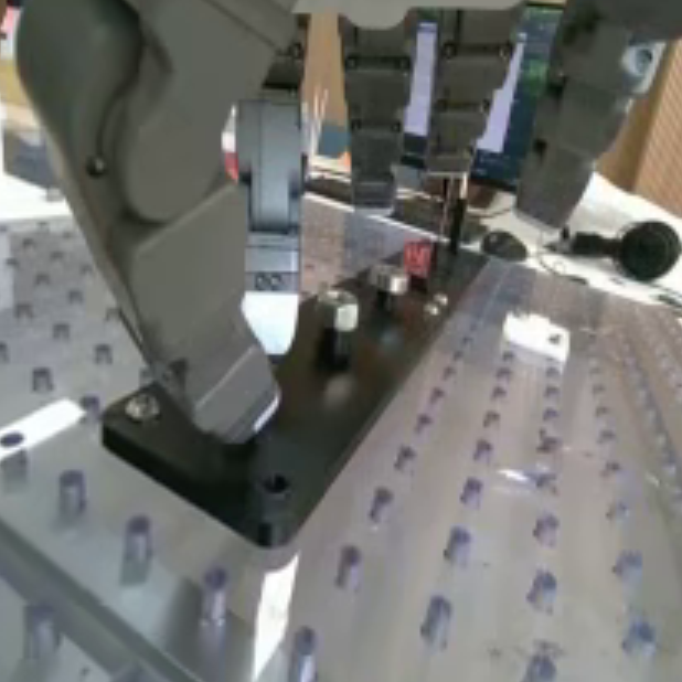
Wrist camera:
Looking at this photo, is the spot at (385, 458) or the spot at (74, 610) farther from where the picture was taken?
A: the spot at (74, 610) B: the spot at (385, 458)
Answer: B
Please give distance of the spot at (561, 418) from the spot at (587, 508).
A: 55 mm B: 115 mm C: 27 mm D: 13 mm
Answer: A
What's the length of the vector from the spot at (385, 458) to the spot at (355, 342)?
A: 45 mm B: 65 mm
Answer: B
